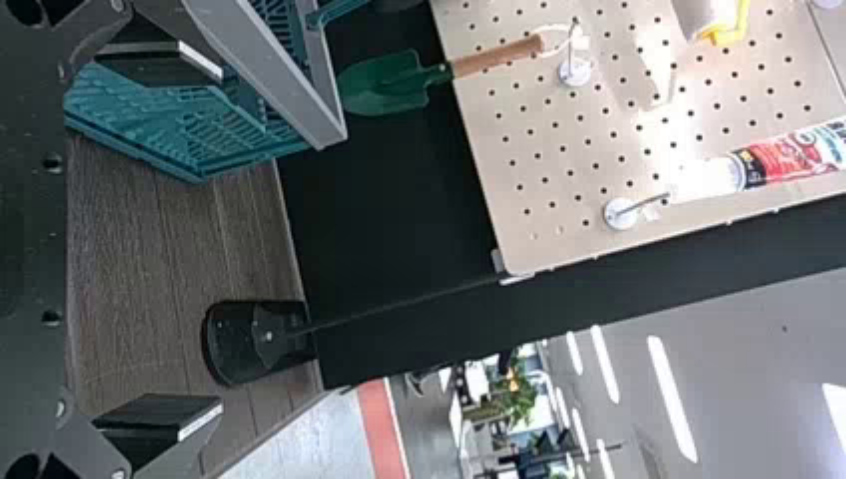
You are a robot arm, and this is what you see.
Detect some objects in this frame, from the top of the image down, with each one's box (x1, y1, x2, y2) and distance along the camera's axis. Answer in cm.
1. beige pegboard: [433, 0, 846, 275]; 49.0 cm
2. green hand trowel: [337, 34, 543, 116]; 43.0 cm
3. white pegboard hook: [605, 192, 670, 232]; 47.2 cm

